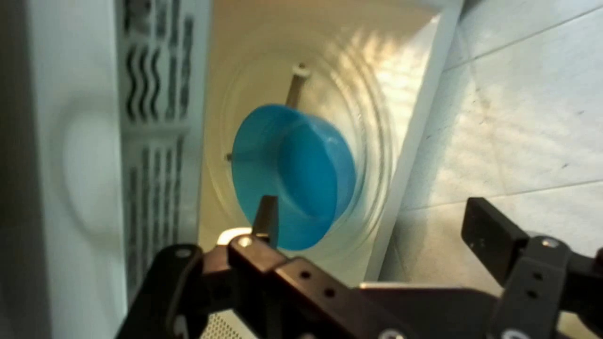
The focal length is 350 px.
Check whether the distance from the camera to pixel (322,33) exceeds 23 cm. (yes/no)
Yes.
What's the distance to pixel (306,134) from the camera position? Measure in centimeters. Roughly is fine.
33 cm.
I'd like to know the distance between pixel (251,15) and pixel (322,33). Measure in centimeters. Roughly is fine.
9 cm.
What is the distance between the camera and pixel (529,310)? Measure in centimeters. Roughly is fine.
8 cm.
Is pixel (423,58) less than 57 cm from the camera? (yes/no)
Yes.
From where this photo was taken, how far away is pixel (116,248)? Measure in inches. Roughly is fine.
5 in.
